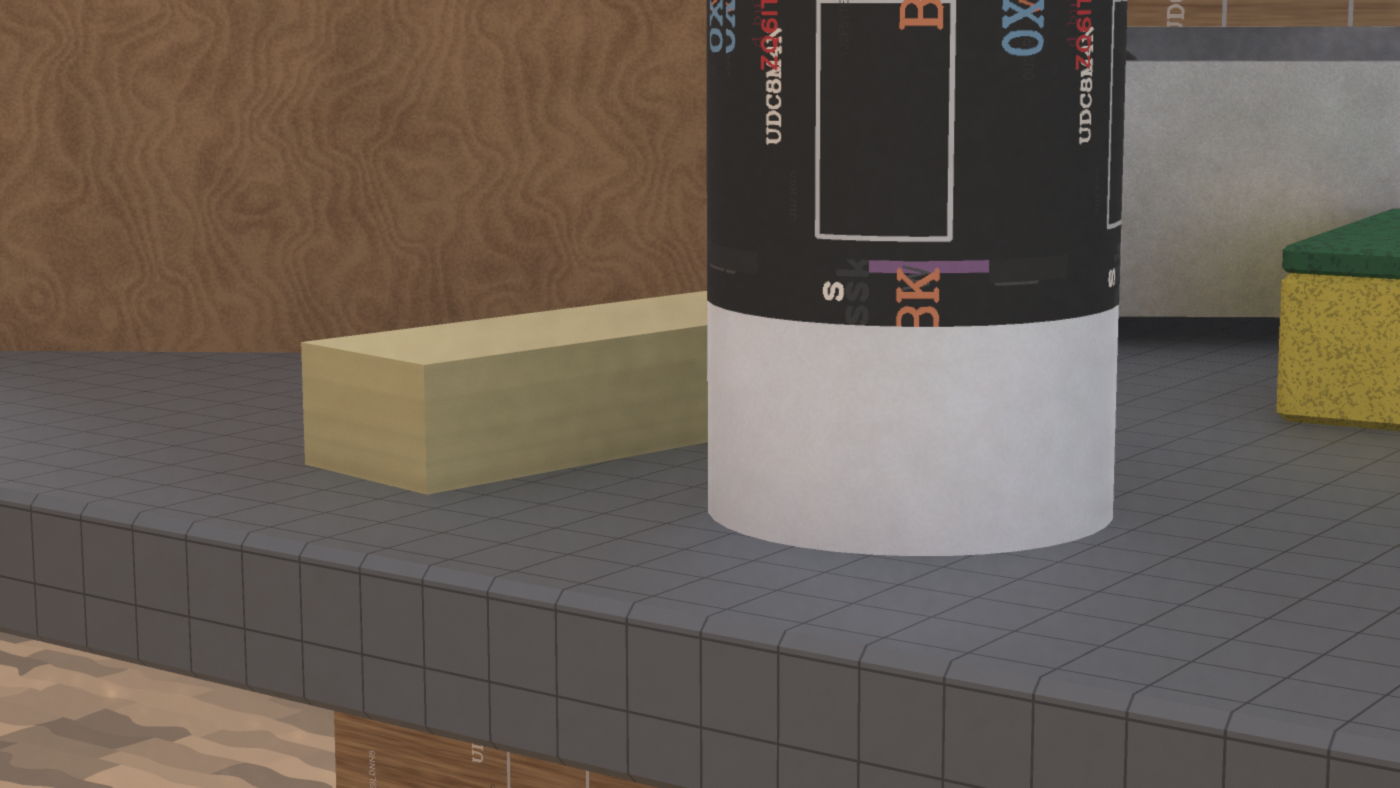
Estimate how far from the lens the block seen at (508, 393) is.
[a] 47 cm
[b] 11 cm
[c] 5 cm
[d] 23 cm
[a] 47 cm

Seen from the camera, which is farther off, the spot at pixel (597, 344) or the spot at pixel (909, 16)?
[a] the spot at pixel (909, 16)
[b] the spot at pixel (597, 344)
[b] the spot at pixel (597, 344)

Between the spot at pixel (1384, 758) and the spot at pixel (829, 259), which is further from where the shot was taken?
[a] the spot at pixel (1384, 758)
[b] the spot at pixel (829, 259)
[b] the spot at pixel (829, 259)

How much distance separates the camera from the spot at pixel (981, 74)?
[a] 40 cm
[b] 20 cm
[a] 40 cm

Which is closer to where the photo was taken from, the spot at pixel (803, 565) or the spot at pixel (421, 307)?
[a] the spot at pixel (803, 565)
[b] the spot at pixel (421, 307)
[a] the spot at pixel (803, 565)

